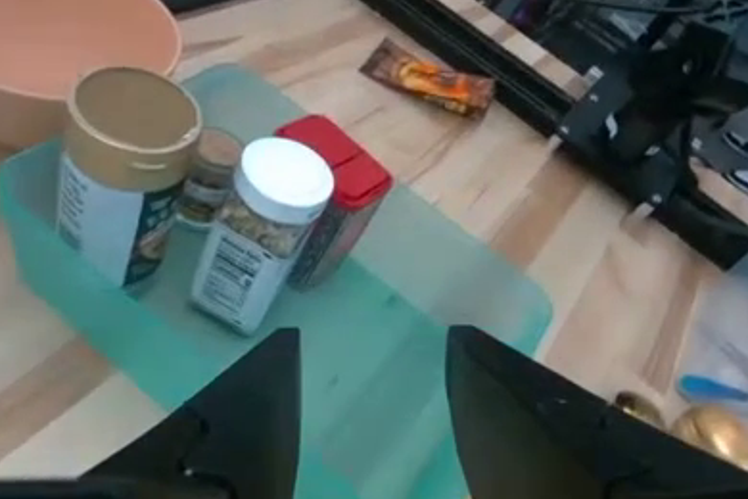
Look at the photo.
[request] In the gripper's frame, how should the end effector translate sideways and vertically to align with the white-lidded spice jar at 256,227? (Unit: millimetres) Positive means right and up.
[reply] (-43, -34)
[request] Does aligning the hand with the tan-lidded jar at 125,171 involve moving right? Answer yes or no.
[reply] No.
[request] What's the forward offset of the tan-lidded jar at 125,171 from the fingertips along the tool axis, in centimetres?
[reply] 16.0
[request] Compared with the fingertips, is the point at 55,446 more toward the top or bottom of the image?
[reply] Bottom.
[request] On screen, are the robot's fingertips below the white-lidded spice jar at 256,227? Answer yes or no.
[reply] Yes.
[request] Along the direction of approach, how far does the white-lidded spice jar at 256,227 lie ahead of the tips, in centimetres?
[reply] 17.7
